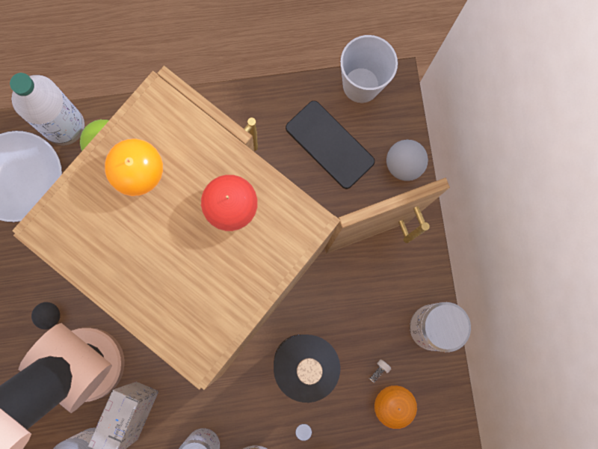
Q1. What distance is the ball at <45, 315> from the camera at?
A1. 116.4 cm

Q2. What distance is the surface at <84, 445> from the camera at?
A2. 104.5 cm

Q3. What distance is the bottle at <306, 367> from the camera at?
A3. 90.1 cm

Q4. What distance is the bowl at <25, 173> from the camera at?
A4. 123.5 cm

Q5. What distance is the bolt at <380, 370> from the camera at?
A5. 119.5 cm

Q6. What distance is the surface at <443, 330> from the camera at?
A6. 111.4 cm

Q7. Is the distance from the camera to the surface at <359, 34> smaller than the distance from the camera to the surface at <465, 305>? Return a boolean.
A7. false

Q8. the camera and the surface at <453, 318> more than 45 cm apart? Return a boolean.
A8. true

